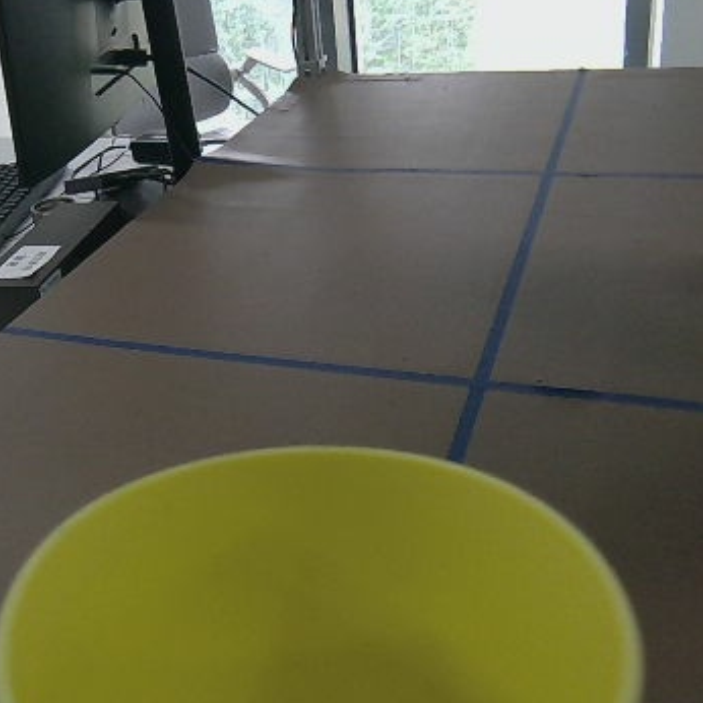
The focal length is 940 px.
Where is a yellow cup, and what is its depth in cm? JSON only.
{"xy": [287, 614], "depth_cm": 15.3}
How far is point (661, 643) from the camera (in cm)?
43.7
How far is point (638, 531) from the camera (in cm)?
50.1
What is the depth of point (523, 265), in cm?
79.1
